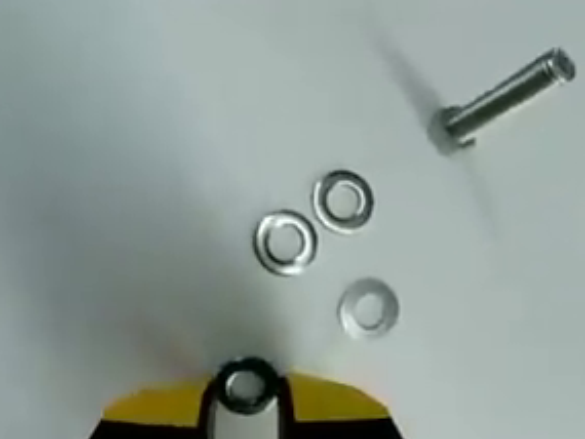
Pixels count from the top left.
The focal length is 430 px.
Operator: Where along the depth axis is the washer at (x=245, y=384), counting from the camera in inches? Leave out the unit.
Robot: 4.9
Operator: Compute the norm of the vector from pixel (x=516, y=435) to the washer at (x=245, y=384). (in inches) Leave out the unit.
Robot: 4.3
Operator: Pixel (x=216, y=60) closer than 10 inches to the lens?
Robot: yes
